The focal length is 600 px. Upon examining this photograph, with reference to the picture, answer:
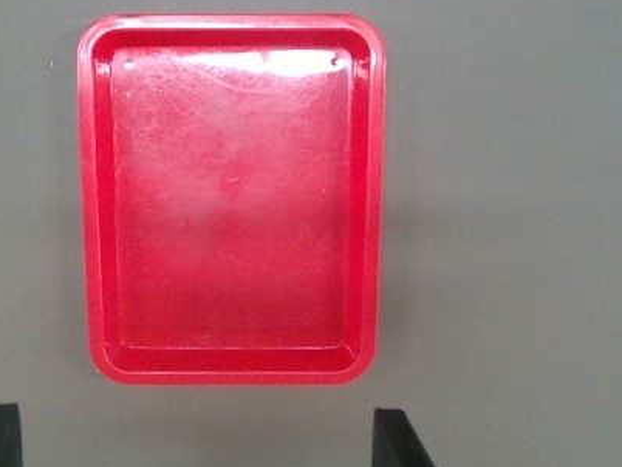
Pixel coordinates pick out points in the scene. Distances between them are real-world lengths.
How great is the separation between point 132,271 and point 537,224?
0.386 m

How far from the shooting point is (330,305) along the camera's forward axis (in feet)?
1.915

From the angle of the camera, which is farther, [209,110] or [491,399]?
[491,399]

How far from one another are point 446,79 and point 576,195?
0.166 meters

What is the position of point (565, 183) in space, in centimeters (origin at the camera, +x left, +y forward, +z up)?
(-23.6, 58.6, 4.8)

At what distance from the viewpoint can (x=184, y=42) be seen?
0.515 metres

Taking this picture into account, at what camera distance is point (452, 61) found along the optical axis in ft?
1.807

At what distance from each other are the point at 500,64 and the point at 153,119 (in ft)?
1.044

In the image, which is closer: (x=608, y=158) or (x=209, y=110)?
(x=209, y=110)

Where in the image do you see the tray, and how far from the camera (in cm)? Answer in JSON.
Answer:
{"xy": [231, 201], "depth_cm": 55.3}

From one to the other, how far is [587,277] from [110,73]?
0.488m

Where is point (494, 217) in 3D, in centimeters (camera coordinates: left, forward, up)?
(-17.0, 58.5, 1.6)

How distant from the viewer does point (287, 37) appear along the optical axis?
0.516m

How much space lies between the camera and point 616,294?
614 millimetres

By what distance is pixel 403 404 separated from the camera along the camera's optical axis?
615mm

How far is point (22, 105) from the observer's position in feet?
1.691

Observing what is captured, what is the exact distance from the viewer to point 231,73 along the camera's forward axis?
0.529 meters
